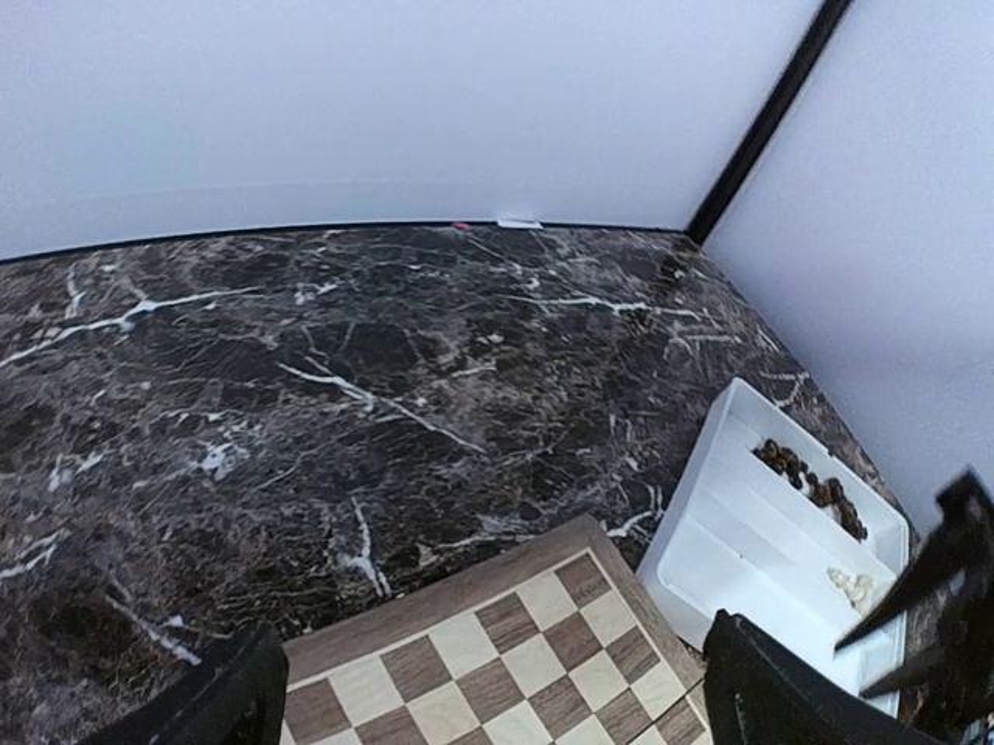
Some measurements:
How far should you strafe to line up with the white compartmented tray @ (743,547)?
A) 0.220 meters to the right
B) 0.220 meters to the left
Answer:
A
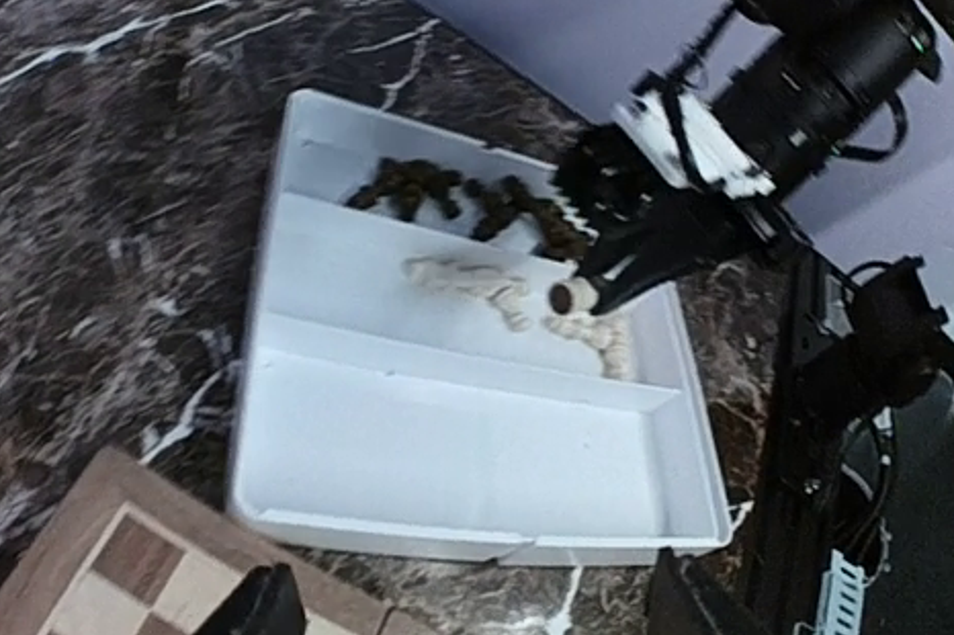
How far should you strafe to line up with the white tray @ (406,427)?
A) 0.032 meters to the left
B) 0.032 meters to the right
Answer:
A
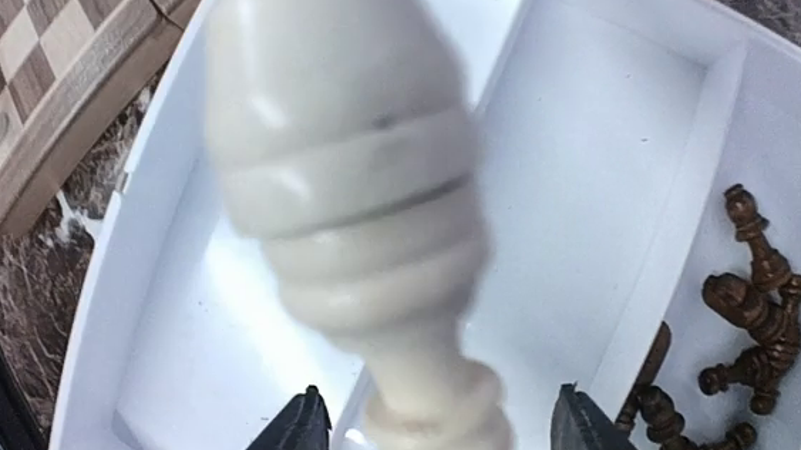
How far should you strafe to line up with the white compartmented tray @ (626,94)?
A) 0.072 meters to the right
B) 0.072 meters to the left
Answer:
A
